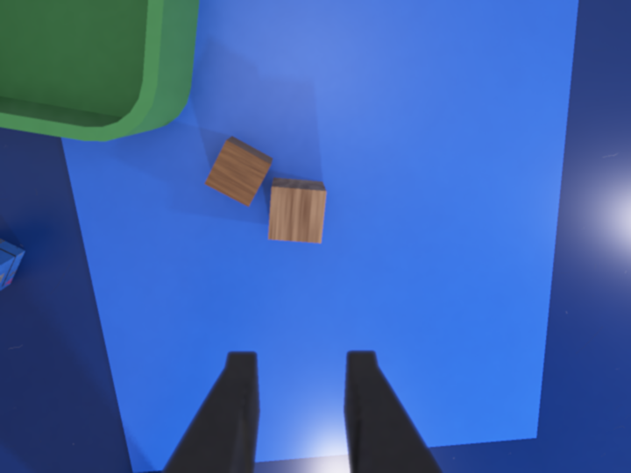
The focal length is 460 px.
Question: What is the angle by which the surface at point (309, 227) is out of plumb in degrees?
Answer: 90

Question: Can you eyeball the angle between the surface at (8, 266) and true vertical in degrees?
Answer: 0

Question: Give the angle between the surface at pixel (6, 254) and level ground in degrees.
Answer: 90

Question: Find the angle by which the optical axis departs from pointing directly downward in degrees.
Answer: 17

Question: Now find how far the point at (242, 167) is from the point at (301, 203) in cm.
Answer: 4.3

